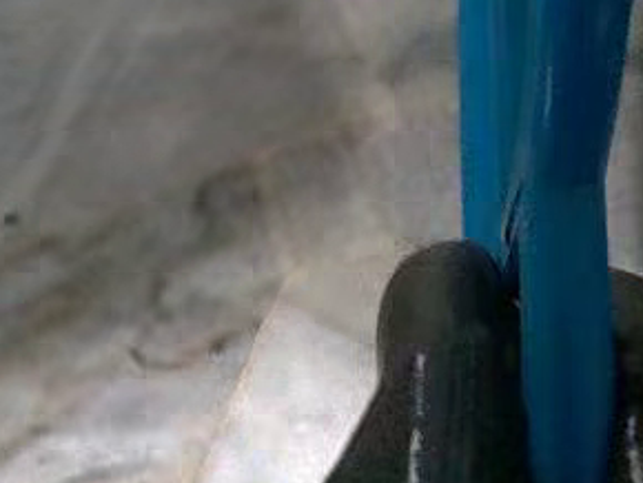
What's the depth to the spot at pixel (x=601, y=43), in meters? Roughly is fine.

0.06 m

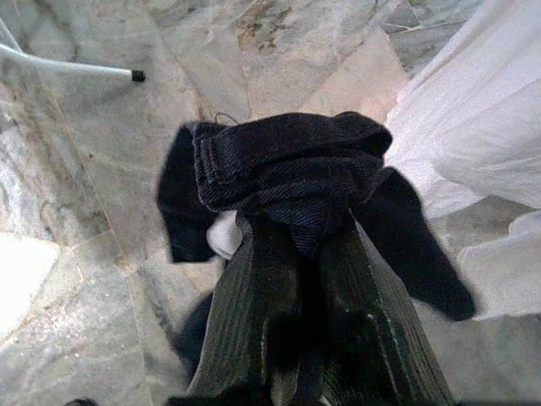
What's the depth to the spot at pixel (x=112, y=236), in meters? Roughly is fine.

0.72 m

